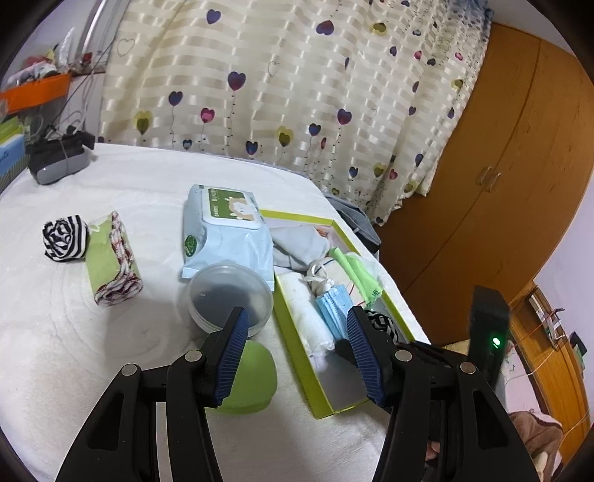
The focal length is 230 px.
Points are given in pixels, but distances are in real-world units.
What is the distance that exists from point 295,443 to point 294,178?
55.7 cm

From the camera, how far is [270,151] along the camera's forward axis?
0.738 meters

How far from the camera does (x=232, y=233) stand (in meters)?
0.219

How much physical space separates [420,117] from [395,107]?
0.133 metres

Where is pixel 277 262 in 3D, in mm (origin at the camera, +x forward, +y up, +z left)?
(276, -12, 24)

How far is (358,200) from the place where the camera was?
1034mm

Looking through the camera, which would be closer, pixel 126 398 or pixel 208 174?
pixel 126 398

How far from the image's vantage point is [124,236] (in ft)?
0.647

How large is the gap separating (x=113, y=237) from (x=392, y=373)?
0.850ft

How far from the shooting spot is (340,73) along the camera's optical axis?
568 mm

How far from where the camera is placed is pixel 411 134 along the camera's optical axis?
809 millimetres

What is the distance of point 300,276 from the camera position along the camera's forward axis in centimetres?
26.4

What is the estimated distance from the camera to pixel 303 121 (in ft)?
2.245

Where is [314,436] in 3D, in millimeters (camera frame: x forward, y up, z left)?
(154, -164, -16)

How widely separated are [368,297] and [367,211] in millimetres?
919

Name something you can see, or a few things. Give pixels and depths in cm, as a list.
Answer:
- green tub (253, 378): 12.9 cm

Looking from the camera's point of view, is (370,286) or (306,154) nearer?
(370,286)

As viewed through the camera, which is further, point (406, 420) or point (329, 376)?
point (329, 376)
